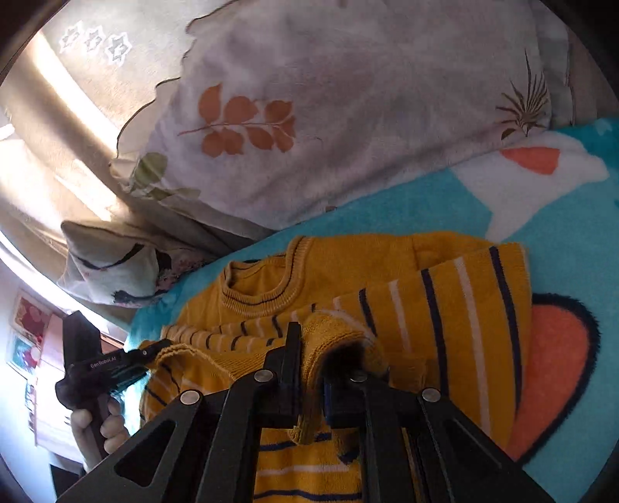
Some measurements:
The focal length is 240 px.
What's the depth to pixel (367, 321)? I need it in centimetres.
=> 13.9 centimetres
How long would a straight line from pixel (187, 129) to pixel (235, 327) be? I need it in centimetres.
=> 18.3 centimetres
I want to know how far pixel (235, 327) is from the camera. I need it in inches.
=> 8.6 inches
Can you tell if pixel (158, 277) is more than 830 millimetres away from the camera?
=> no
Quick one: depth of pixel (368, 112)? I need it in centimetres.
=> 13.1 centimetres
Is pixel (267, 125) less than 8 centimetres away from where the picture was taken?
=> no
